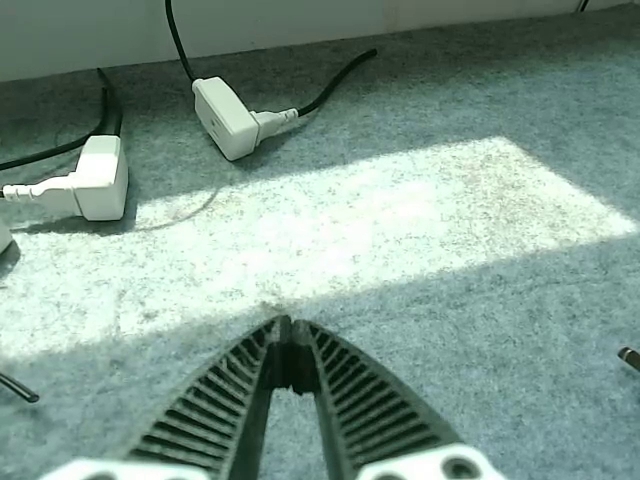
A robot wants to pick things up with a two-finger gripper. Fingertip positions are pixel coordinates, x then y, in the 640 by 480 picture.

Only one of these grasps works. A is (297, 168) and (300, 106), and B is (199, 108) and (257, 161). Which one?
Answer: B

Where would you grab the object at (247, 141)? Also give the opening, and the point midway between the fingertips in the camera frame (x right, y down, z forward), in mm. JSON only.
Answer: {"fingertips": [[227, 176], [249, 101]], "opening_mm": 86, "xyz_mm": [-62, -72, 306]}

